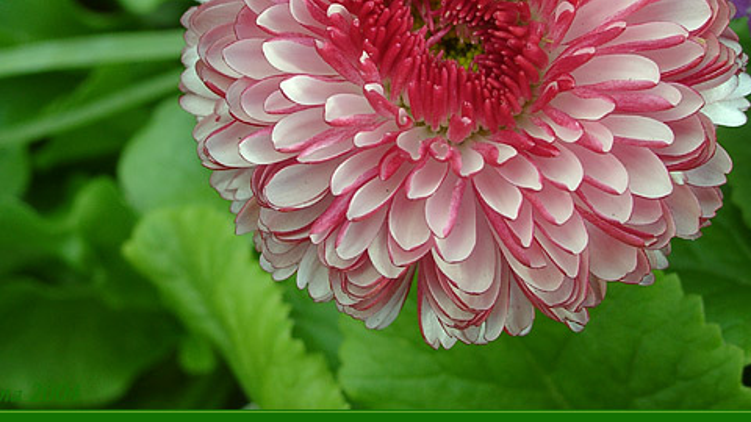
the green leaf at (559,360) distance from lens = 12.8 cm
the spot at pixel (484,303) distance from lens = 10.9 cm
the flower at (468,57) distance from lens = 11.9 cm
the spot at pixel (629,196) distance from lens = 10.7 cm
